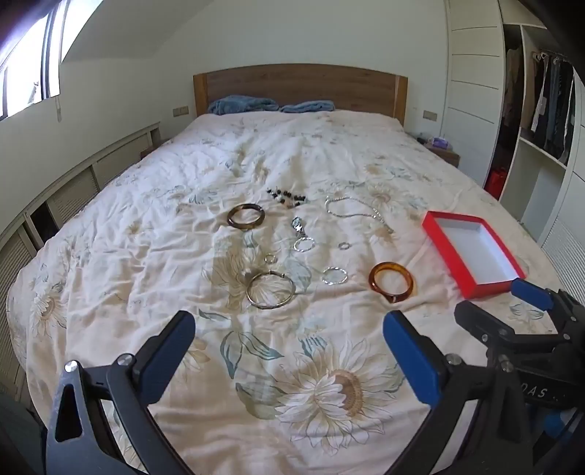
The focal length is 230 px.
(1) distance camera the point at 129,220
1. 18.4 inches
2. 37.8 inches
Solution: 1
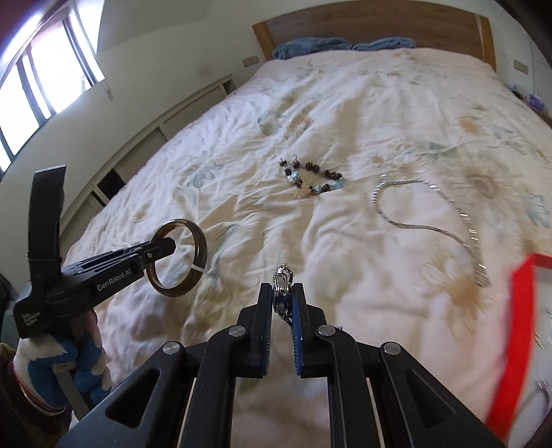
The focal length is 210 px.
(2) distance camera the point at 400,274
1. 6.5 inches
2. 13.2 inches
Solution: 1
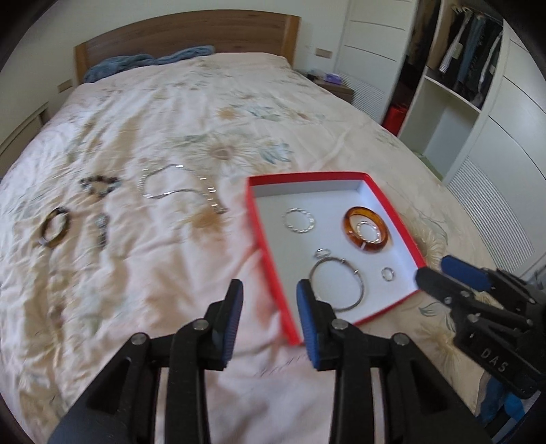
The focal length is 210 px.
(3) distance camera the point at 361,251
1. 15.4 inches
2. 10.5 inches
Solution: 2
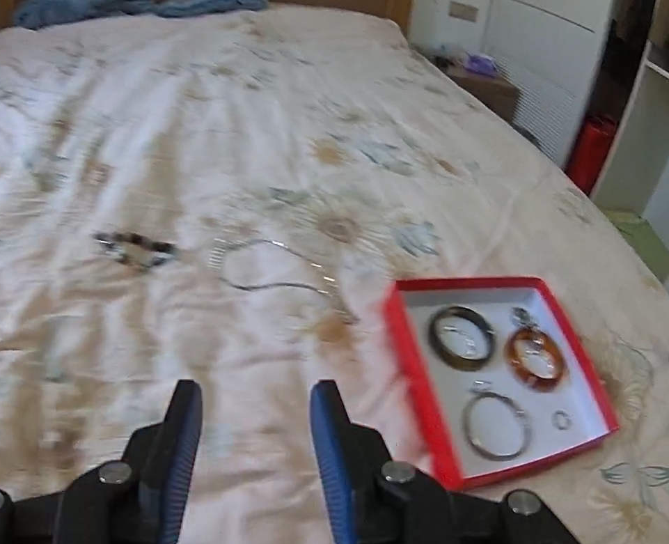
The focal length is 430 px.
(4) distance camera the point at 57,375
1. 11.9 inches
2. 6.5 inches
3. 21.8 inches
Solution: 1
